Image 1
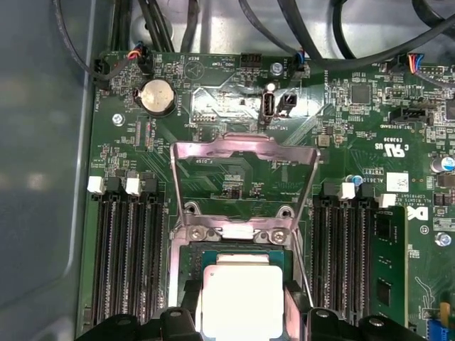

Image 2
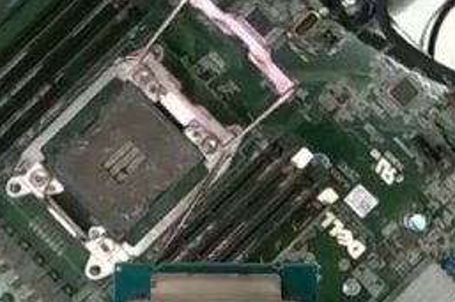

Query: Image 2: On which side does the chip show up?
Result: left
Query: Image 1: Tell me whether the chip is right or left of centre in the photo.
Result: right
